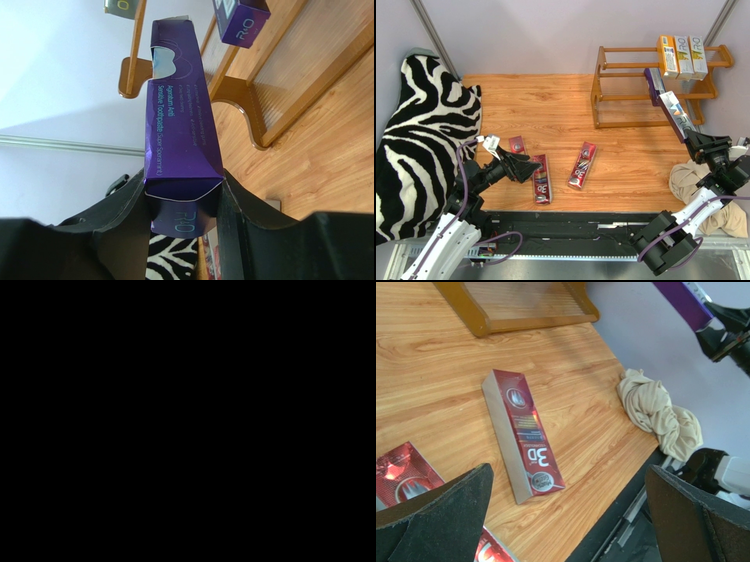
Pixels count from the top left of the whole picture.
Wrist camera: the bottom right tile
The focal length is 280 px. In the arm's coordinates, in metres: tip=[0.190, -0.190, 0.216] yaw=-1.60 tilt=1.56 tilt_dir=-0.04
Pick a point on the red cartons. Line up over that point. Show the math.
Red cartons: pixel (523, 435)
Spot straight below the gripper: (446, 558)
Offset right in the image: about 0.043 m
Offset up in the image: about 0.158 m
Image right, in the arm's axes = (cos(yaw), sin(yaw)) = (cos(-1.60), sin(-1.60)) = (-0.029, -1.000)
Image up, in the arm's axes = (-sin(yaw), cos(yaw)) = (1.000, -0.029)
Move = offset right * image right + offset up * image up = 0.043 * (-0.029, -1.000) + 0.158 * (1.000, -0.029) = (0.157, -0.048) m
Goal = tip + move = (0.190, -0.190) + (0.157, -0.048) = (0.347, -0.238) m
Distance to move = sqrt(0.157^2 + (-0.048)^2) = 0.164 m
Lined up to begin with (within 0.02 m)? 0.164 >= 0.02, so no
